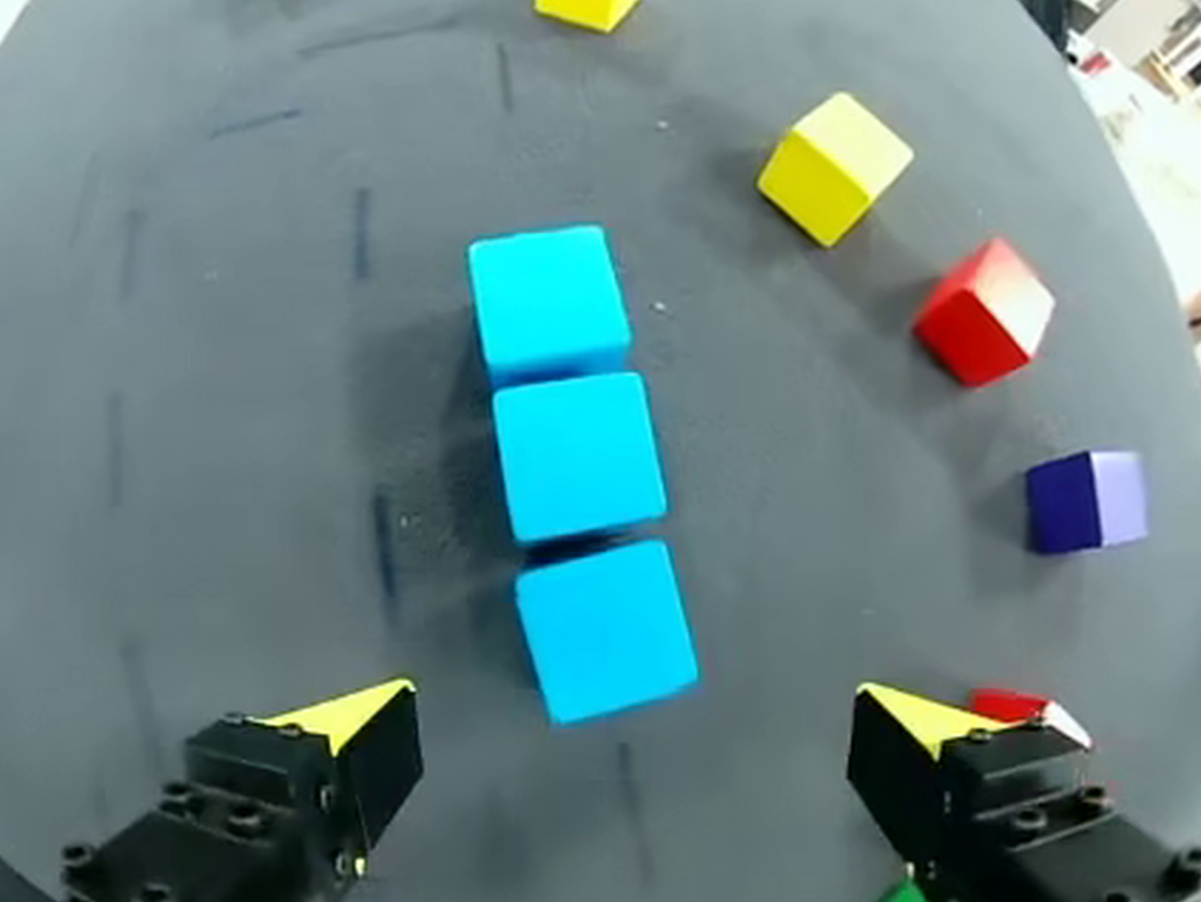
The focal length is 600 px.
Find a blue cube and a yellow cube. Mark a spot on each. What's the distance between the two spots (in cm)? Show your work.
Blue cube: at (601, 616), depth ≈ 11.0 cm
Yellow cube: at (829, 169), depth ≈ 14.3 cm
Gap across the image ≈ 12.5 cm
Depth gap = 14.3 - 11.0 = 3.3 cm
Total distance = √(gap across the image² + depth gap²) = √(12.5² + 3.3²) = 12.9 cm
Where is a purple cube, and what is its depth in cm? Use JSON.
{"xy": [1091, 505], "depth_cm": 14.1}
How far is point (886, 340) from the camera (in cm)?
16.7
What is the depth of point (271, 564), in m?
0.128
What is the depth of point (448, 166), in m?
0.154
